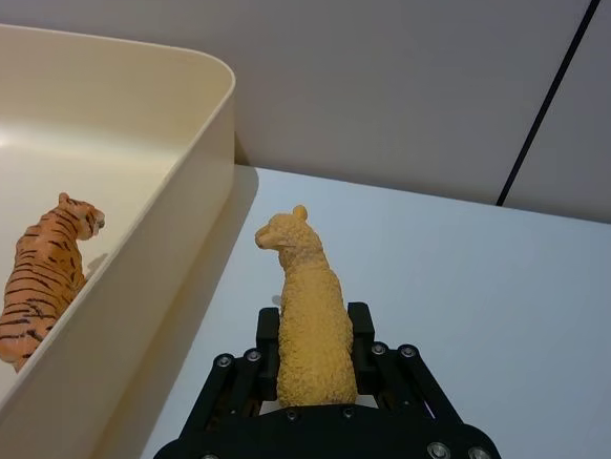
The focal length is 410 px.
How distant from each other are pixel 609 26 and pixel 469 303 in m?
0.158

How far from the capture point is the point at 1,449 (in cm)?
10.4

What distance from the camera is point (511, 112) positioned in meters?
0.249

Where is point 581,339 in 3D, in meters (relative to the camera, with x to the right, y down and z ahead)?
(0.149, 0.060, 0.222)

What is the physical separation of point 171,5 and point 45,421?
9.06 inches

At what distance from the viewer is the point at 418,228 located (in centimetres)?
27.3

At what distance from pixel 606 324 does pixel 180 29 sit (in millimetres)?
305

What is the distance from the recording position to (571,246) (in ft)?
0.880

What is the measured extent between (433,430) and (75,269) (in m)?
0.165

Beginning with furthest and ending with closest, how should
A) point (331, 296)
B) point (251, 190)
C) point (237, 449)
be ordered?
1. point (251, 190)
2. point (331, 296)
3. point (237, 449)

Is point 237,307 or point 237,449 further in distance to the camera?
point 237,307

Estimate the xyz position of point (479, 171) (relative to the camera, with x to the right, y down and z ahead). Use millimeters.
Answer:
(118, -39, 281)

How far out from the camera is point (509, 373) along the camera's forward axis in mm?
207

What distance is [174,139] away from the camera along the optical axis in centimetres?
29.8

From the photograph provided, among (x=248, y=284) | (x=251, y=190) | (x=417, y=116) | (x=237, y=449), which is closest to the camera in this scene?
(x=237, y=449)

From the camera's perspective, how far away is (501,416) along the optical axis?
0.192 metres

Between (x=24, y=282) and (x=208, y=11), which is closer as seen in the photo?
(x=24, y=282)

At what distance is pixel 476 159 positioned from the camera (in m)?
0.276

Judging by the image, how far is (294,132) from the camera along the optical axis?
0.957 feet

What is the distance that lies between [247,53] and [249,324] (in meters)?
0.166

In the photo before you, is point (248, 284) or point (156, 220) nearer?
point (156, 220)

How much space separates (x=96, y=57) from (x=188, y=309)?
0.183 metres

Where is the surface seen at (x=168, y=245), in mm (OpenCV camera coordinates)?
(-61, 7, 183)
